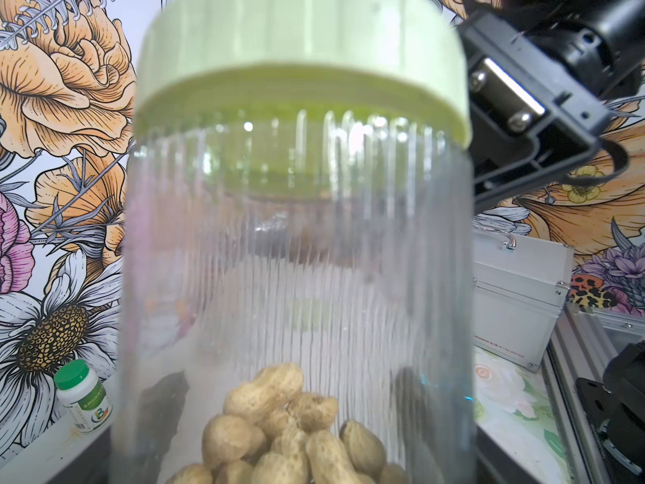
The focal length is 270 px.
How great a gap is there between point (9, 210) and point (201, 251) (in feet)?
1.658

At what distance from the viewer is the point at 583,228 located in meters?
0.586

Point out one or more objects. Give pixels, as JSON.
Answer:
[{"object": "moldy peanuts", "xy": [284, 431]}]

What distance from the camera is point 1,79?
0.313 meters

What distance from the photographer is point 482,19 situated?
4.24 inches

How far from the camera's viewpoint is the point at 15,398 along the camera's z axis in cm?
37.0

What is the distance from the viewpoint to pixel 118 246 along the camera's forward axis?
481mm

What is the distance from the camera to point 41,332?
0.389 m

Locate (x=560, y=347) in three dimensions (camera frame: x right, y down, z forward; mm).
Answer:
(420, 175, 536)

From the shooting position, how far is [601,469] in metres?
0.380

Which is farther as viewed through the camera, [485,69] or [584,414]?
[584,414]

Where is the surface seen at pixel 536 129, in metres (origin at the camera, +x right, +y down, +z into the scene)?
(0.077, -0.038, 0.106)

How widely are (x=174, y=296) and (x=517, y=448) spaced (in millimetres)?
519

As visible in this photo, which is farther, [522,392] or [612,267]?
[612,267]

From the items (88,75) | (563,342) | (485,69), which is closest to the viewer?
(485,69)

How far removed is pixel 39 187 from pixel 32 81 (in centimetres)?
14.1

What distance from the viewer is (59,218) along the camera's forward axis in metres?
0.390

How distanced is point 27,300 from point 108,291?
114 mm
